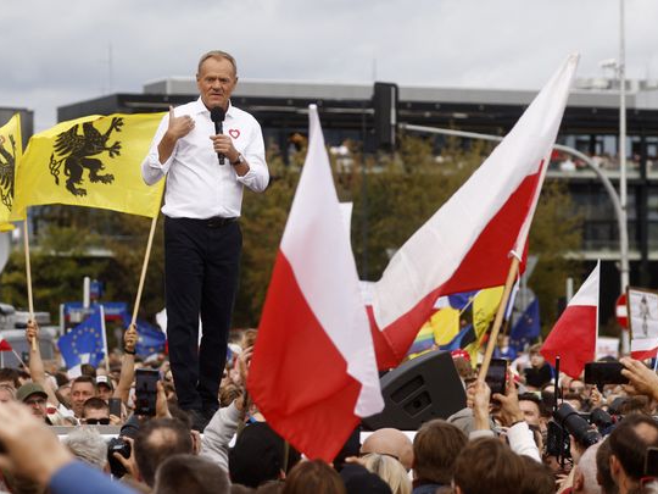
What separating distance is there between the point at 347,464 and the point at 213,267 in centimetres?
310

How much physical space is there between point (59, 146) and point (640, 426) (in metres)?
6.96

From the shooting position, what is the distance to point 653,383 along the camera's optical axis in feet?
25.5

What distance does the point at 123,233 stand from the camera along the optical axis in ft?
247

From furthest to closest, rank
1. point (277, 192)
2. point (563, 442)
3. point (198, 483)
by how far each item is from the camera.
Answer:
point (277, 192) → point (563, 442) → point (198, 483)

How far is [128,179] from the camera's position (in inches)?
499

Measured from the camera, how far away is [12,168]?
13.3 metres

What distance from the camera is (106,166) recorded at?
12.8m

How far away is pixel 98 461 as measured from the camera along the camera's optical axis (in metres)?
7.57

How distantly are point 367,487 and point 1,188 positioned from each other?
23.1 feet

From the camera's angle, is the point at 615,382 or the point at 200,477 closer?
the point at 200,477

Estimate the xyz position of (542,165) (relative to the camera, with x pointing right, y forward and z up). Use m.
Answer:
(1.07, 8.83, 0.41)

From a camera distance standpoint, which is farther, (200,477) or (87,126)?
(87,126)

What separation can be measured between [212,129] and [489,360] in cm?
262

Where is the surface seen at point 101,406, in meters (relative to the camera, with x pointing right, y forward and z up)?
(-1.37, 10.64, -0.96)

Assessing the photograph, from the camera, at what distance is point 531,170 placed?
8727 millimetres

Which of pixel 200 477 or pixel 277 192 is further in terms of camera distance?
pixel 277 192

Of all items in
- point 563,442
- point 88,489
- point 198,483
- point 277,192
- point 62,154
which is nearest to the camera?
point 88,489

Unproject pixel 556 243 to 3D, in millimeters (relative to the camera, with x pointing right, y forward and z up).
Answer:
(8907, 69139, 143)

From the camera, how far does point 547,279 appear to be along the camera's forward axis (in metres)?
68.2

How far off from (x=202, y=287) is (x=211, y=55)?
1389mm

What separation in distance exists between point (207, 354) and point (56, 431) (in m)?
1.14

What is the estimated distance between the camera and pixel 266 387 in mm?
6779
